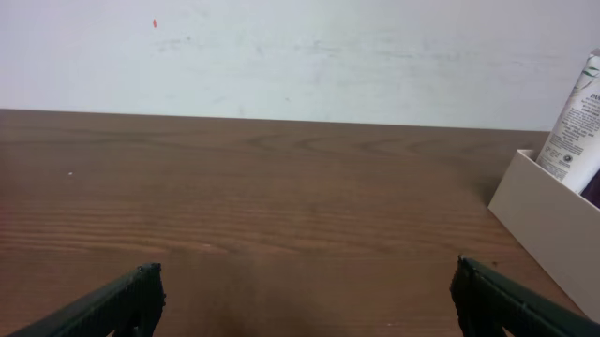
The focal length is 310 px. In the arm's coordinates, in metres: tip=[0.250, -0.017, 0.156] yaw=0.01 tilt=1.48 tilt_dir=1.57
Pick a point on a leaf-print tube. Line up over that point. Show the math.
Leaf-print tube: at (569, 154)
Where the gripper would land: below the image
Offset right in the image ≈ 0.283 m
Offset up in the image ≈ 0.209 m
Image right, in the arm's axes = (cos(yaw), sin(yaw)) = (cos(0.01), sin(0.01)) = (1.000, 0.010)
Image up, in the arm's axes = (-sin(yaw), cos(yaw)) = (-0.010, 1.000)
Move = offset right × image right + offset up × image up = 0.283 × (1.000, 0.010) + 0.209 × (-0.010, 1.000) = (0.281, 0.212) m
Target = tip + move = (0.250, -0.017) + (0.281, 0.212) = (0.531, 0.195) m
Distance to move = √(0.281² + 0.212²) = 0.352 m
Lined up before the move (within 0.02 m)? 0.352 ≥ 0.02, so no
